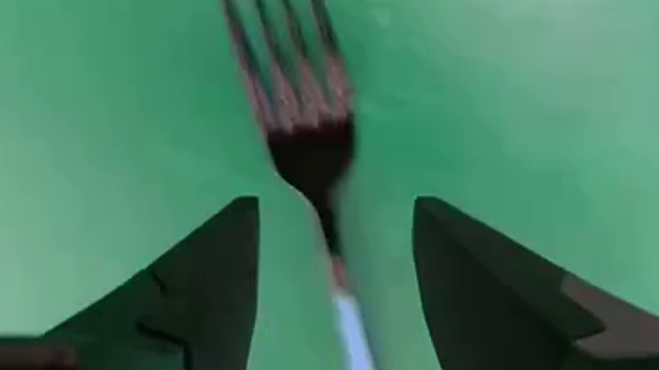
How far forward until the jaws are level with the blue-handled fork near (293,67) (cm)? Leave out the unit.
3.8
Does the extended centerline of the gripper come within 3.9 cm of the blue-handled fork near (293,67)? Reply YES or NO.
YES.
